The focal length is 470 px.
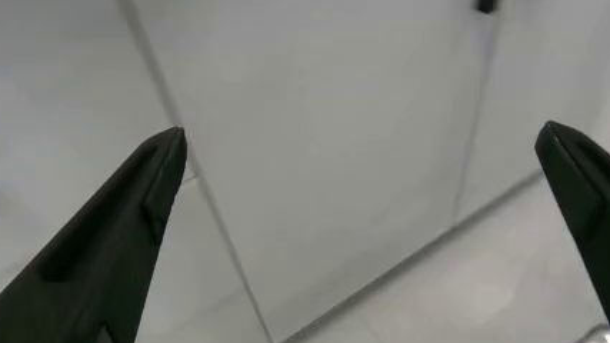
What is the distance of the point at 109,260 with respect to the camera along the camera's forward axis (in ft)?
0.285

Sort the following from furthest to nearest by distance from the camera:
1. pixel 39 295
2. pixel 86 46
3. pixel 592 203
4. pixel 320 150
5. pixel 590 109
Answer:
pixel 590 109, pixel 320 150, pixel 86 46, pixel 592 203, pixel 39 295

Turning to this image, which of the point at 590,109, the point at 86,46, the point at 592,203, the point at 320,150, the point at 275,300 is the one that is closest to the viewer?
the point at 592,203

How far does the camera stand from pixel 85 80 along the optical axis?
0.333m

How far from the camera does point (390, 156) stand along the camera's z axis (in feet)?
1.942

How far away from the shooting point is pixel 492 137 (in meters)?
0.716

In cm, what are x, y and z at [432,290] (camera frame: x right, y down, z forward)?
(24.6, 23.0, 89.1)

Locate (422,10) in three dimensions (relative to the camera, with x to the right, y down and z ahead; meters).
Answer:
(0.119, -0.163, 0.465)

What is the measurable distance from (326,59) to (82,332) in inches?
15.18

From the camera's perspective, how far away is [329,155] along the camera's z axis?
0.523 m

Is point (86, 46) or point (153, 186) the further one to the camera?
point (86, 46)

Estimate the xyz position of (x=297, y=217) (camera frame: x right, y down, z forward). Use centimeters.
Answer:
(-0.8, 5.5, 56.3)

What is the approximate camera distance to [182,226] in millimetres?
470

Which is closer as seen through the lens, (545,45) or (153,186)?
(153,186)

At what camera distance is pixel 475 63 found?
1.878 feet

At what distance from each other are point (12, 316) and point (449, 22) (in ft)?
1.654

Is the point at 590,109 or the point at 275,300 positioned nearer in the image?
the point at 275,300

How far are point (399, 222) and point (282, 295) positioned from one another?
8.25 inches

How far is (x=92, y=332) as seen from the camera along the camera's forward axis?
79 millimetres

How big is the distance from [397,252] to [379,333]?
176mm

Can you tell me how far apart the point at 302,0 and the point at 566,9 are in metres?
0.432

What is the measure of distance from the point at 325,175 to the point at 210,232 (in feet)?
0.467

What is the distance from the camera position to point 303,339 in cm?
85.6
